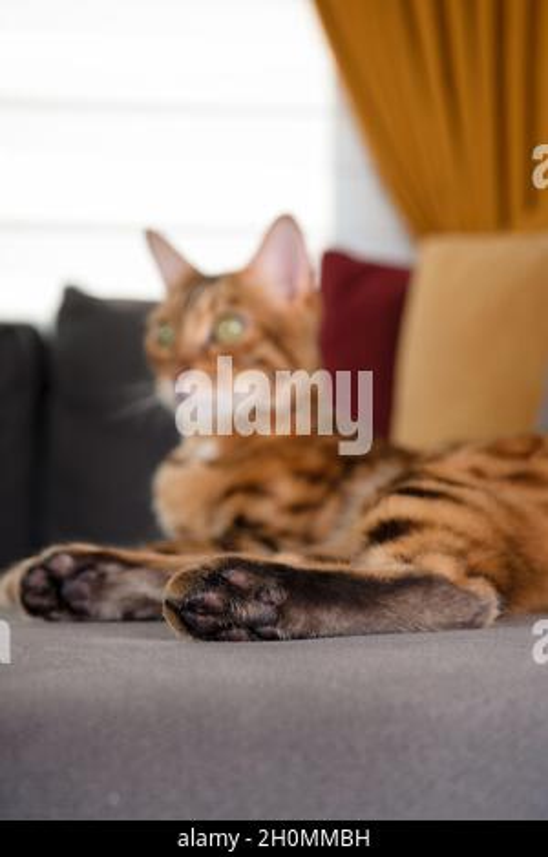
The dark grey cushion at column 101, row 424 has a depth from the camera of 242 cm.
The camera is separated from the red pillow at column 362, row 324 by 235 cm.
The straight-line distance between the red pillow at column 362, row 324 and the dark grey cushion at column 101, row 424 is 38 cm.
